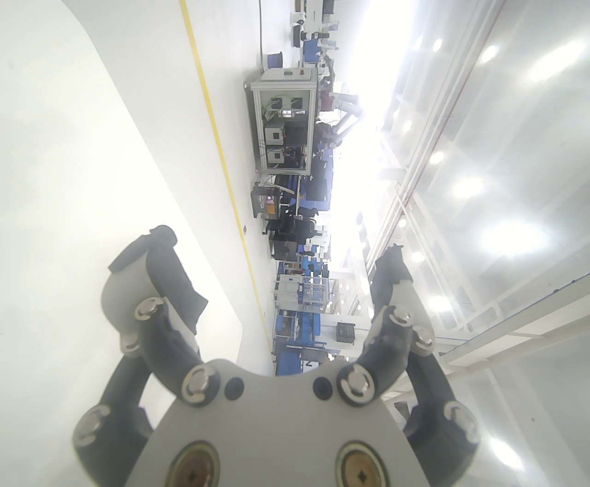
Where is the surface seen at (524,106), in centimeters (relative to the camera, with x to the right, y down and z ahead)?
(400.2, -225.7, 342.0)

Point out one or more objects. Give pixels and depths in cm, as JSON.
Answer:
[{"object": "white table", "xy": [69, 139], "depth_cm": 22.1}]

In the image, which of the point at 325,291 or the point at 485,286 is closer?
the point at 485,286

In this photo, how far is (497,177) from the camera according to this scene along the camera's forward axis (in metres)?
3.828

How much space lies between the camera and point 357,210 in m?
6.422

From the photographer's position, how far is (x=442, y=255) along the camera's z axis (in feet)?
16.472

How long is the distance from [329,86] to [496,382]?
21.015 ft

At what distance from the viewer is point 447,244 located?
4888 millimetres

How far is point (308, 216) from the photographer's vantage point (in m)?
4.152

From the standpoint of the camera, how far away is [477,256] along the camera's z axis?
4.245 meters

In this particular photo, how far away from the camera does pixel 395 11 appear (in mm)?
4090

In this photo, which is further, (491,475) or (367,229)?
(367,229)

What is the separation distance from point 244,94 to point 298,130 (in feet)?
2.812

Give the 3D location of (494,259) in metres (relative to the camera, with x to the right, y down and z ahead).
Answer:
(4.046, 0.333, 3.953)

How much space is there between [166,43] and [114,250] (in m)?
1.637

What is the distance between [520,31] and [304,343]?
7.319 meters

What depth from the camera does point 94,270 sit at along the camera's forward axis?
0.832ft

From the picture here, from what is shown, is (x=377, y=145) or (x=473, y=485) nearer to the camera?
(x=473, y=485)
